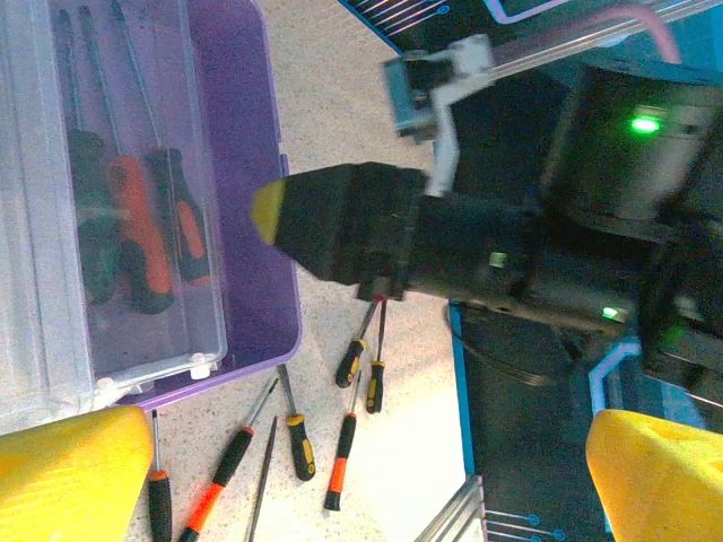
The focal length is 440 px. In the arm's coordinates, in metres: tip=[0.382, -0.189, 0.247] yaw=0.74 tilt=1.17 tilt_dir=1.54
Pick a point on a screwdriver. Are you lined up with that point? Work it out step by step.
Screwdriver: at (302, 452)
Where the gripper would land if it went straight down: left of the picture
Offset right in the picture ~ 0.246 m
Offset up in the picture ~ -0.050 m
Picture right, in the arm's axes = (cos(yaw), sin(yaw)) = (cos(0.74), sin(0.74)) = (0.738, 0.674)
Picture up, in the arm's axes = (-sin(yaw), cos(yaw)) = (-0.674, 0.738)
Move = offset right * picture right + offset up * picture up = 0.246 * (0.738, 0.674) + (-0.050) * (-0.674, 0.738) = (0.215, 0.129) m
Goal = tip + move = (0.382, -0.189) + (0.215, 0.129) = (0.597, -0.060) m
Distance to move = sqrt(0.215**2 + 0.129**2) = 0.251 m
Lined up (within 0.02 m)? 0.251 >= 0.02, so no
